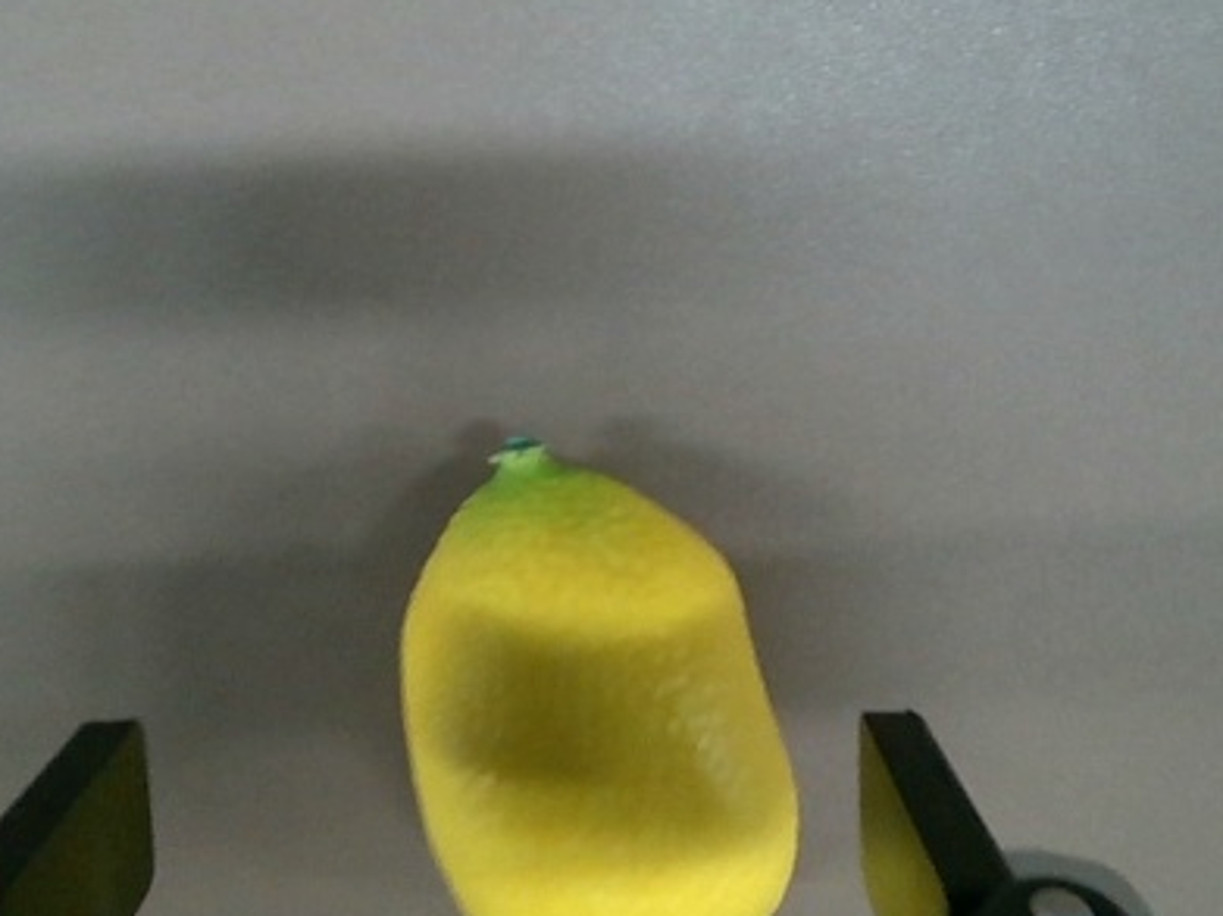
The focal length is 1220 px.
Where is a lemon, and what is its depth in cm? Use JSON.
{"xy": [602, 780], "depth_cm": 17.0}
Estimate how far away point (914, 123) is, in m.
0.213
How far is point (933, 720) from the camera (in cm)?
22.8
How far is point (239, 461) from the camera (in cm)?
22.7
